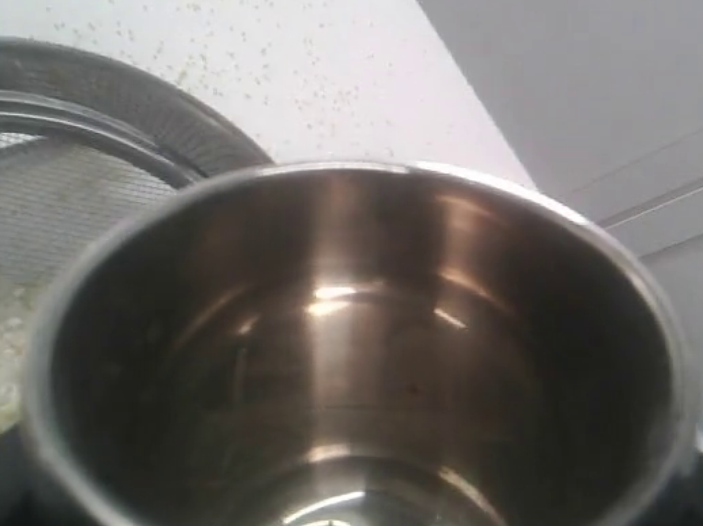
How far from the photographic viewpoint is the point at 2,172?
0.822ft

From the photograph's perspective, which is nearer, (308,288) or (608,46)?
(308,288)

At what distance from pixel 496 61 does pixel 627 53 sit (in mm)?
171

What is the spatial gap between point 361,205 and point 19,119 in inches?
7.33

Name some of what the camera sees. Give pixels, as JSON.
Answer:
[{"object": "steel cup", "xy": [360, 380]}]

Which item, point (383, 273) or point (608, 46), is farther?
point (608, 46)

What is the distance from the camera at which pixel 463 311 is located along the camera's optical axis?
0.392ft

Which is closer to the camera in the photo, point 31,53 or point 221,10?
point 31,53

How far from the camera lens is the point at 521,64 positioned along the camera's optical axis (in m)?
0.868

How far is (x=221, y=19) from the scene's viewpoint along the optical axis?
0.359 metres

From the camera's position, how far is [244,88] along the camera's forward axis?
351mm

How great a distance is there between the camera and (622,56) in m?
0.789

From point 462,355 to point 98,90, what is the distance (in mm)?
184

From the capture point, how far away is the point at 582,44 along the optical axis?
0.810 m

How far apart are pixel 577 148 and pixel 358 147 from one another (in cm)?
57.7

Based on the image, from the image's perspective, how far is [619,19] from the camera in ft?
2.537

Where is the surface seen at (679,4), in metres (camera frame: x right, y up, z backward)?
(0.363, 0.287, -0.730)

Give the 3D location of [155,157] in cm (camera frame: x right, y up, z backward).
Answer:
(-8.1, 4.4, -28.0)
